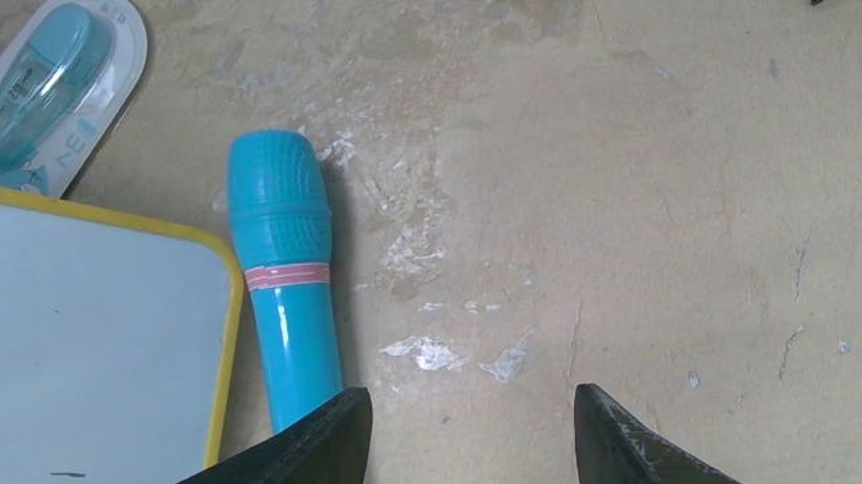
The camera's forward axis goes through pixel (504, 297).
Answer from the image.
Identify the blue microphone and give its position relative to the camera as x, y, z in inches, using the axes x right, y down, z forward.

(-3.8, -1.7, 9.9)

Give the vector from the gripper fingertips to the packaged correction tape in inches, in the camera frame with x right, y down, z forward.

(-9.5, -4.1, 5.7)

